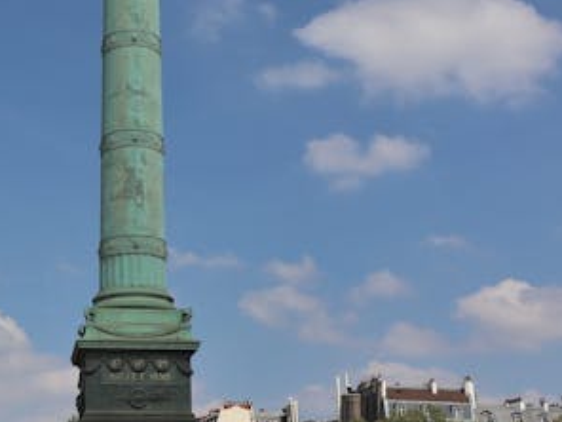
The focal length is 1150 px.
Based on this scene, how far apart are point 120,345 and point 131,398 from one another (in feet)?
6.00

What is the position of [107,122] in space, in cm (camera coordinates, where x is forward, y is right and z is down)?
(4221, -644, -328)

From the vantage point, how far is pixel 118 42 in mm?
42759

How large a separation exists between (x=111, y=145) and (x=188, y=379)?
901 cm

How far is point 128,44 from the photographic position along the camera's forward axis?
4265cm

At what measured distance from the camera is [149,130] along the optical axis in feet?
138

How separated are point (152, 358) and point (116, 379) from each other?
1426mm

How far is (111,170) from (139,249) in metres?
3.26

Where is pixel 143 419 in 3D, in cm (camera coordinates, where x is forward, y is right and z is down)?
(3833, -462, 696)

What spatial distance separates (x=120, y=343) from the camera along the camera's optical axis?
38822mm

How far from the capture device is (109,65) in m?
42.7

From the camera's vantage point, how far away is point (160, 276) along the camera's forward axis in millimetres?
40845

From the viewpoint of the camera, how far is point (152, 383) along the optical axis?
38.9 m

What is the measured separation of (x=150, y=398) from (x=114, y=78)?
12.0 metres

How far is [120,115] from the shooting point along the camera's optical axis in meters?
41.9

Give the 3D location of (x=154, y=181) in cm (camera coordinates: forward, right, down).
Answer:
(4162, -460, -107)

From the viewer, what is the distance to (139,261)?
1593 inches
